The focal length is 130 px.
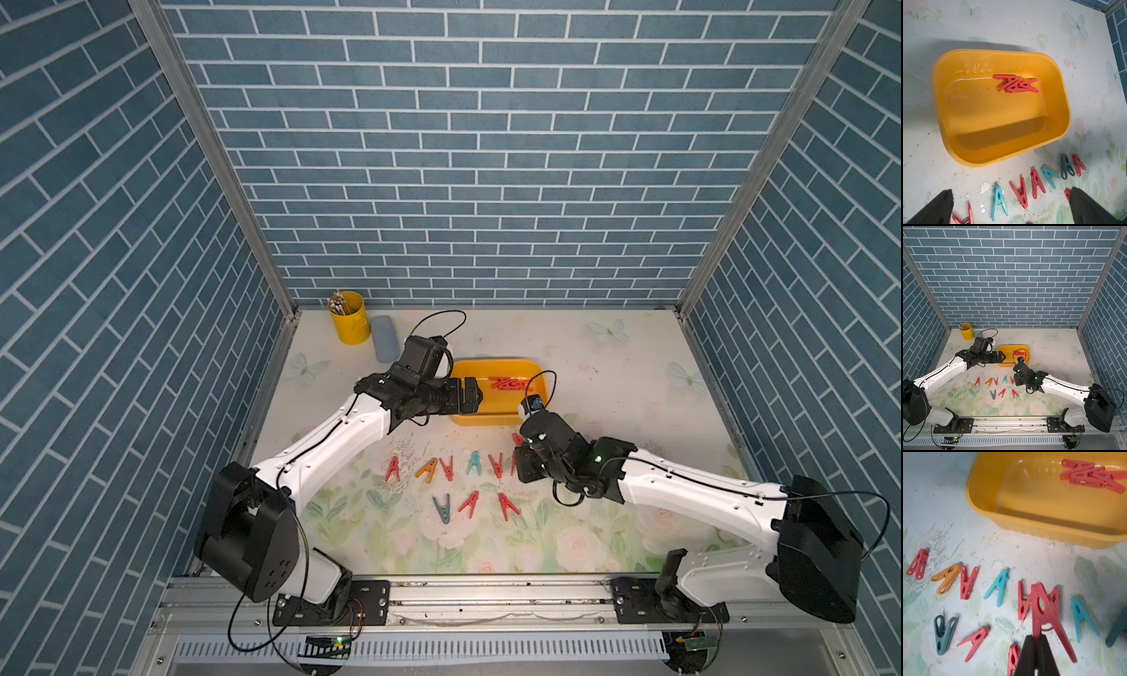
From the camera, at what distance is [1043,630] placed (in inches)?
7.21

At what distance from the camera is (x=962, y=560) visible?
0.850 ft

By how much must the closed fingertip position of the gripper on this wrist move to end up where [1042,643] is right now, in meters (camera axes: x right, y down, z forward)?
(0.004, -0.005, -0.014)

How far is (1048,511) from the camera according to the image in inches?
8.62

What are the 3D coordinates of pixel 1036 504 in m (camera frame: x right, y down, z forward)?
(0.040, -0.101, 0.230)

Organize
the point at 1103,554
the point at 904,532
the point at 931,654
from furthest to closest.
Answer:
the point at 904,532, the point at 931,654, the point at 1103,554

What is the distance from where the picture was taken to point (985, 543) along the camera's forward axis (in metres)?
0.25

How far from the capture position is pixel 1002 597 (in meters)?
0.21

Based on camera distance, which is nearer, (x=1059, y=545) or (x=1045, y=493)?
(x=1059, y=545)

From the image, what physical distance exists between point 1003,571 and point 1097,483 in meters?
0.21

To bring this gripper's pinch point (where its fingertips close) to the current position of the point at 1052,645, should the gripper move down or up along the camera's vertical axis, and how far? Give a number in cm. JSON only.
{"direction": "down", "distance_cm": 5.9}

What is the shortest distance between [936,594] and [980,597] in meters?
0.09

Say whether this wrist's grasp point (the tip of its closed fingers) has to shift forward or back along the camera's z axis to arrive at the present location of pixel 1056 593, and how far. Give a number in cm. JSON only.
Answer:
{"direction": "forward", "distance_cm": 8.5}

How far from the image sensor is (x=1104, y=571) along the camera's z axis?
17.2 cm

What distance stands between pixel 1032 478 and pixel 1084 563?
0.585 feet

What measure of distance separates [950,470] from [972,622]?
0.32 metres

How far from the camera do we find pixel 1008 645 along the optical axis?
197 millimetres

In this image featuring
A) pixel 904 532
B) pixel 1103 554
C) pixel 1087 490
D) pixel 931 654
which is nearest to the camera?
pixel 1103 554

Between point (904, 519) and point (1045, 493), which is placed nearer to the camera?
point (1045, 493)

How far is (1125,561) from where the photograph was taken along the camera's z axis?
0.17 meters

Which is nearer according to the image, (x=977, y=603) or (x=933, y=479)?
(x=977, y=603)

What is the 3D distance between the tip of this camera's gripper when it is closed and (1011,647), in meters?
0.11

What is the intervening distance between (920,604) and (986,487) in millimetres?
238

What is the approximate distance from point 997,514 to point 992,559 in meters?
0.09

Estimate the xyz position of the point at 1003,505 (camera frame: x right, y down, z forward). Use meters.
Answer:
(-0.020, -0.105, 0.251)

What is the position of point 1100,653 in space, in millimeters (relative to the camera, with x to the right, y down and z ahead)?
(117, 114, 153)

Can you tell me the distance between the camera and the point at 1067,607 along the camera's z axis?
0.18 meters
